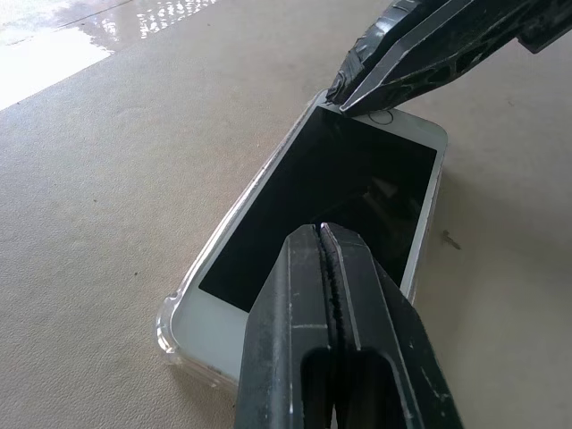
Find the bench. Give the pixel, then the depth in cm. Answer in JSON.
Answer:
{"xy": [108, 179], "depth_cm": 11.9}

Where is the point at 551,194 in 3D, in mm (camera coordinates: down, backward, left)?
(-9, -142, -108)

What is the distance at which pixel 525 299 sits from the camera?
4.34 inches

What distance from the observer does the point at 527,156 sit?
155 millimetres

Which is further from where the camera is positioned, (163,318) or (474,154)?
(474,154)

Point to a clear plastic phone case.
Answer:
(171, 326)

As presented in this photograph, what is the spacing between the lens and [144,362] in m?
0.087

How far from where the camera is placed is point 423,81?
0.120 metres

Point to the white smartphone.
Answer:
(340,191)

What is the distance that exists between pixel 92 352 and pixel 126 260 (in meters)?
0.026

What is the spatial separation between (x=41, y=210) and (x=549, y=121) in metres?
0.221

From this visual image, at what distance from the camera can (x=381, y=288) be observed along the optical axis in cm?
6.6

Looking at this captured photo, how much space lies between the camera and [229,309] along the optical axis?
91mm

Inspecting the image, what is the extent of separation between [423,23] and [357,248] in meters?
0.079

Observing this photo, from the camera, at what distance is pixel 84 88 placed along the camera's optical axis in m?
0.145

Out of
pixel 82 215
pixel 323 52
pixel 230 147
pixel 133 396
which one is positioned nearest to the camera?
pixel 133 396

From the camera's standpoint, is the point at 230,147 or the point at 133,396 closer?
the point at 133,396

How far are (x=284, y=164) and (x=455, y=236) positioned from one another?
65 millimetres

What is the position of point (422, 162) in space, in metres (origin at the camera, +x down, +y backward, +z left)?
(-0.021, -0.136, -0.053)

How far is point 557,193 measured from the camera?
0.468ft
